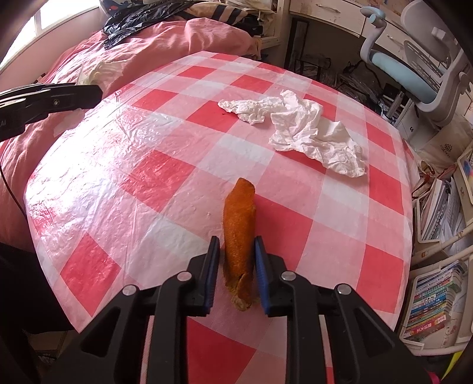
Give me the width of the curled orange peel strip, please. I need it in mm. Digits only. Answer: 18
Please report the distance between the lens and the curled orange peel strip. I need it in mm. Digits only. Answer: 111
